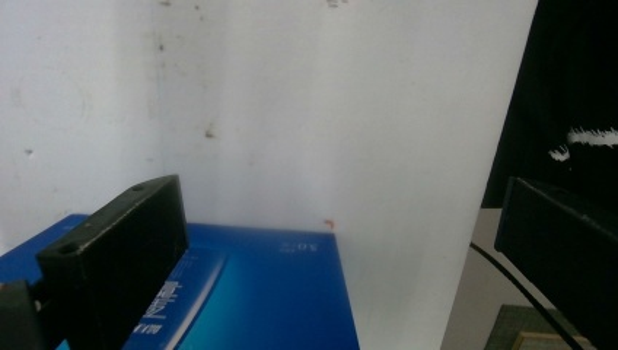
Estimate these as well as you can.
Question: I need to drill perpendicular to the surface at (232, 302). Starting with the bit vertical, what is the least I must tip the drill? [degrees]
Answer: 88°

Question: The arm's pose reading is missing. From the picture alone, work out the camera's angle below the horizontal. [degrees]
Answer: 71°

